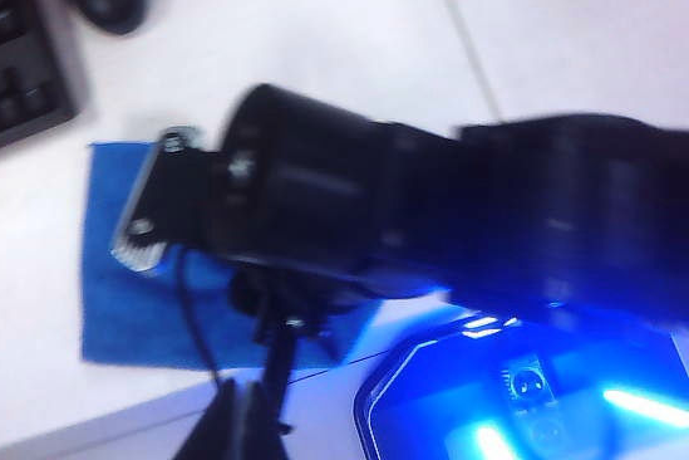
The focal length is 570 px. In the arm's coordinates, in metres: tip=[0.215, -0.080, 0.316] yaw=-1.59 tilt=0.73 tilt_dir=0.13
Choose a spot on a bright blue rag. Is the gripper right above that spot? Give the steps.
Bright blue rag: at (134, 327)
Going straight down, the gripper lands at: (335, 313)
Offset right in the image ~ -0.135 m
Offset up in the image ~ -0.013 m
Image right, in the arm's axes = (cos(yaw), sin(yaw)) = (cos(-1.59), sin(-1.59)) = (-0.019, -1.000)
Image up, in the arm's axes = (-sin(yaw), cos(yaw)) = (1.000, -0.019)
Move = offset right * image right + offset up * image up = -0.135 * (-0.019, -1.000) + (-0.013) * (1.000, -0.019) = (-0.010, 0.135) m
Goal = tip + move = (0.215, -0.080) + (-0.010, 0.135) = (0.205, 0.055) m
Length of the move = sqrt((-0.010)**2 + 0.135**2) = 0.135 m
Lined up (within 0.02 m)? 0.135 >= 0.02, so no
